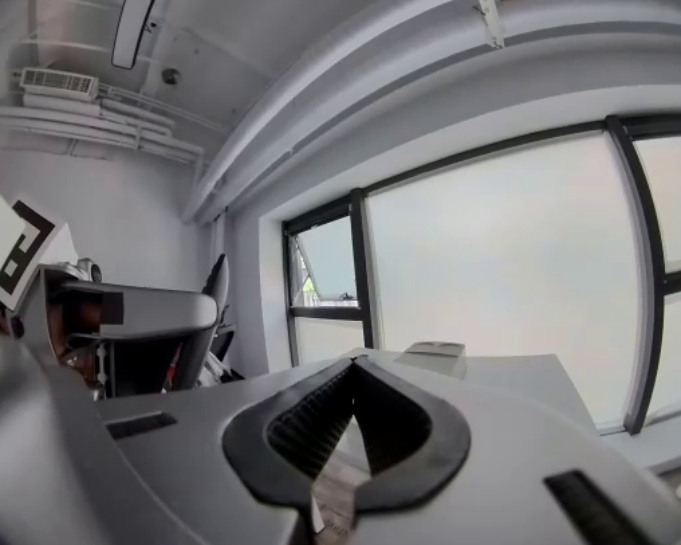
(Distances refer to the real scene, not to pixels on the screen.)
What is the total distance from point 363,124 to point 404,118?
0.870 ft

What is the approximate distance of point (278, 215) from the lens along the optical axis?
178.0 cm

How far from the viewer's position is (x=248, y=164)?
1238 millimetres

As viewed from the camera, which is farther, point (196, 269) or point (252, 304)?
point (196, 269)

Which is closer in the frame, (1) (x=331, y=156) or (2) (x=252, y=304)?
(1) (x=331, y=156)

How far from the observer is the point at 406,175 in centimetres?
116.0

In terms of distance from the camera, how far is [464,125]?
69.6 centimetres

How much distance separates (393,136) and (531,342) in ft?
4.279

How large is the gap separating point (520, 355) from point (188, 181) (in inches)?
141.16

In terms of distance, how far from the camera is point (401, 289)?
4.133 ft

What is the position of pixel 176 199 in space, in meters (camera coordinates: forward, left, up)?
(2.048, 2.040, 0.866)

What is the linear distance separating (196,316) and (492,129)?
1241 mm

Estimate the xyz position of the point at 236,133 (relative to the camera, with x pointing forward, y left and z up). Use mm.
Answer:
(987, 631, 811)

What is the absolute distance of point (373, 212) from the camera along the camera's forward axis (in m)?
1.392

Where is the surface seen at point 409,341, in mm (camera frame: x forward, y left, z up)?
(1224, -437, -448)

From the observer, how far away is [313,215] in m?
1.725

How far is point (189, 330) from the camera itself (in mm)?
116

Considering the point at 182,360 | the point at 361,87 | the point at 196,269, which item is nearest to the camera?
the point at 182,360

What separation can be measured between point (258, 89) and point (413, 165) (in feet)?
6.599

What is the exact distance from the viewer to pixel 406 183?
1202 mm

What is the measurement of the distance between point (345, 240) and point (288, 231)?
619mm

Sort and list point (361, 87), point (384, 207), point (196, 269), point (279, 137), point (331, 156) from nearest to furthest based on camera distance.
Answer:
point (361, 87) → point (279, 137) → point (331, 156) → point (384, 207) → point (196, 269)
